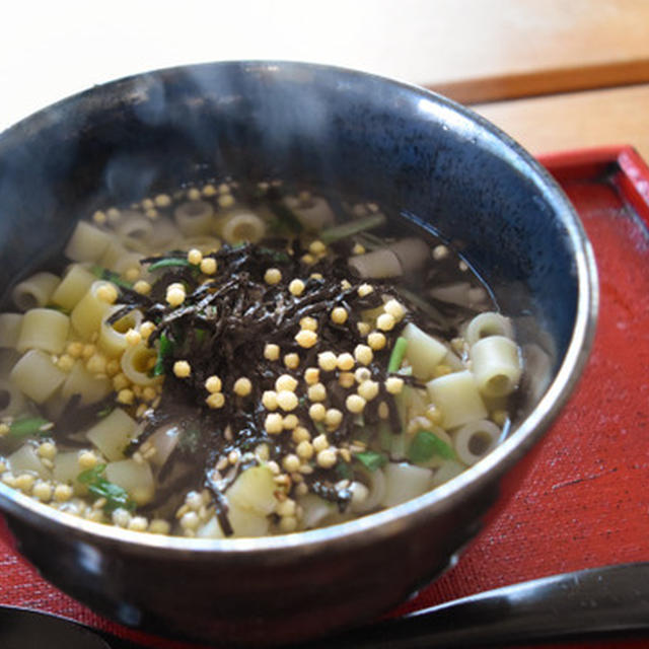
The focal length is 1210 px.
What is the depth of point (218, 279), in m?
0.280
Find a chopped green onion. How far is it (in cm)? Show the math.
Position in the image: (352, 228)
Edge pixels: (320, 238), (384, 217)
Apparent span = √((384 − 320)² + (238 − 217)²) = 67 px
Physical span ≈ 1.7 cm
Depth = focal length × physical span ÷ apparent span = 1210 × 1.7 ÷ 67 = 30.7 cm
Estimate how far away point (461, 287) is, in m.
0.286
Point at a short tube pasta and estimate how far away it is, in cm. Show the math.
Position in the image: (496, 365)
Edge pixels: (491, 336), (501, 395)
Apparent span = √((501 − 491)² + (395 − 336)²) = 60 px
Physical span ≈ 1.3 cm
Depth = focal length × physical span ÷ apparent span = 1210 × 1.3 ÷ 60 = 26.2 cm
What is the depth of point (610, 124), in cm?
35.9
